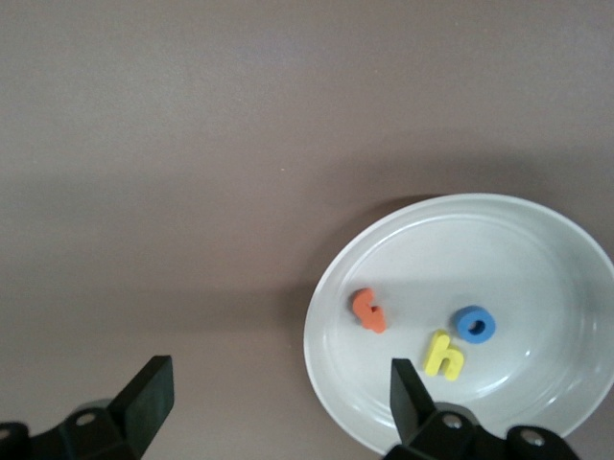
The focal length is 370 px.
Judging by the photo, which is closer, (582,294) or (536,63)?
(536,63)

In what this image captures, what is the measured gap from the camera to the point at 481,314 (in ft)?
0.799

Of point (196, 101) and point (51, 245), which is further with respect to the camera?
point (51, 245)

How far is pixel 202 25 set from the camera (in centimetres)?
22.1

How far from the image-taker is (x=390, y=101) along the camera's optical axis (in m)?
0.223

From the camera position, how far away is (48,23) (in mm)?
228

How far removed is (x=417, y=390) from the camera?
0.122m

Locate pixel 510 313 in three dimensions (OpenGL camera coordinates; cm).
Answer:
(13.6, -5.6, -24.8)

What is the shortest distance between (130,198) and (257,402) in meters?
0.181

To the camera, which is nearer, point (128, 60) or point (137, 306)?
point (128, 60)

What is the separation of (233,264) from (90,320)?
4.98 inches

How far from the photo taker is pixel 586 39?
20.6 centimetres

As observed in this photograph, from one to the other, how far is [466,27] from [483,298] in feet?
0.550

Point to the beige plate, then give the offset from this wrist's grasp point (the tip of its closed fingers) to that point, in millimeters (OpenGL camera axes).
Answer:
[537,234], offset (150, 58, -61)

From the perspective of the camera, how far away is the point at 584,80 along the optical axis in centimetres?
21.1

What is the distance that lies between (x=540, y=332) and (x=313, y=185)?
0.183 m

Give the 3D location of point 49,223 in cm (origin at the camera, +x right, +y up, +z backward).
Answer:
(-18.7, 0.6, -26.5)

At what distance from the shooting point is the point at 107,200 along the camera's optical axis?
257 mm
